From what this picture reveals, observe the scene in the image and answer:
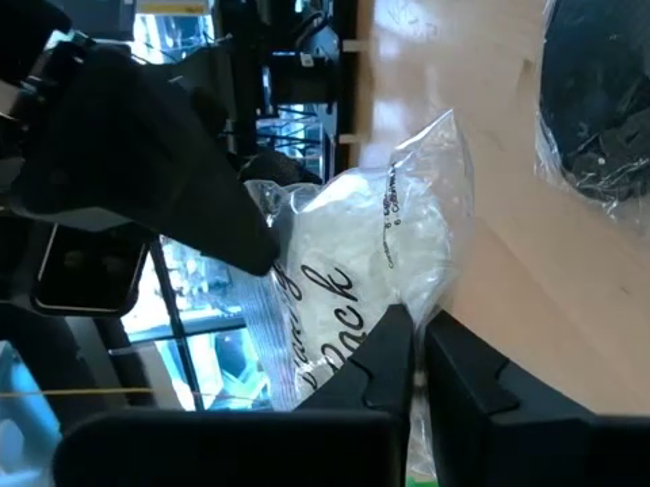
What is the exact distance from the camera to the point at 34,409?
257.5cm

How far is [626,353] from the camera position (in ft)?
0.539

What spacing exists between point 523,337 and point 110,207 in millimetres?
209

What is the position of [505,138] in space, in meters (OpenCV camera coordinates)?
(0.099, -0.057, 0.231)

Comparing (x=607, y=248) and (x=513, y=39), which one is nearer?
(x=607, y=248)

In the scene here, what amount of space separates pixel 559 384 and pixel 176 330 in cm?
296.0

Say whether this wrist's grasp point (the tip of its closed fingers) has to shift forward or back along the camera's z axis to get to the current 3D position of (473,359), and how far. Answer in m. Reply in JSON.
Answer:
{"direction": "back", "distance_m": 0.035}

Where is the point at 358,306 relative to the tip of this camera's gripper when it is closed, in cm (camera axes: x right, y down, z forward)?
(-1.2, -0.3, 1.2)

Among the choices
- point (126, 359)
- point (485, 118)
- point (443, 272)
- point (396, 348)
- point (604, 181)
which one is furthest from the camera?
point (126, 359)

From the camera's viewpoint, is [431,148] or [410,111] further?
[410,111]

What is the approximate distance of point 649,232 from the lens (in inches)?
5.83

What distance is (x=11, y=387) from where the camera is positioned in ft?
8.024

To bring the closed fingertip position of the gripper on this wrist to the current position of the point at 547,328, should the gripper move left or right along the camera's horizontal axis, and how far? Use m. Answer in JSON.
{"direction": "right", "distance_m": 0.092}

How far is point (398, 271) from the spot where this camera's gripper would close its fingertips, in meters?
0.014

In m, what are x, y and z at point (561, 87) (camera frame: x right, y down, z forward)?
(0.095, -0.063, 0.168)

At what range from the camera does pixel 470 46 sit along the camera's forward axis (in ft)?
0.836

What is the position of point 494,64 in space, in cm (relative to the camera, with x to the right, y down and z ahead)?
(9.3, -9.8, 23.2)

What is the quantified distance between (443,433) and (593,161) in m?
0.135

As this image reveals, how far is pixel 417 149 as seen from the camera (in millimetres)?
117

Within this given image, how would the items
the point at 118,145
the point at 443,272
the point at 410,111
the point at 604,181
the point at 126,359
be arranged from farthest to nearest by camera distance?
the point at 126,359
the point at 410,111
the point at 604,181
the point at 118,145
the point at 443,272

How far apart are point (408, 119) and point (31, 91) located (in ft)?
0.920

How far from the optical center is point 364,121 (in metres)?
0.484

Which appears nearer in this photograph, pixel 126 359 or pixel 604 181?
pixel 604 181

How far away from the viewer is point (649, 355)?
153mm

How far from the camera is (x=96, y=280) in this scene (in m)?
0.196

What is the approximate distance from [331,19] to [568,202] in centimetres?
36.8

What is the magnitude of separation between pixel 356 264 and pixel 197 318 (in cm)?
298.8
